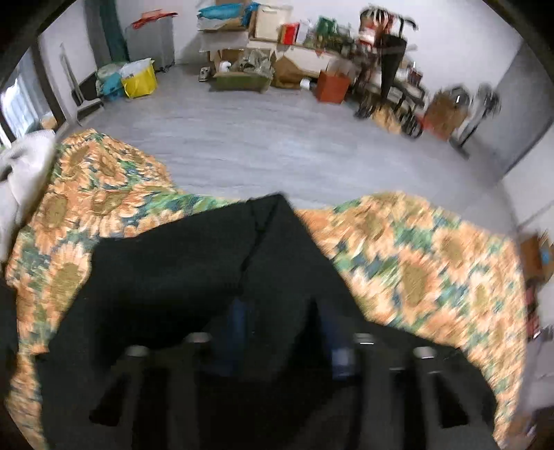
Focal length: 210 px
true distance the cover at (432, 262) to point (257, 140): 1077 mm
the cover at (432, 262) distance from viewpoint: 190 mm
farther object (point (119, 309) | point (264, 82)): Point (264, 82)
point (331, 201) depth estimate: 977 mm
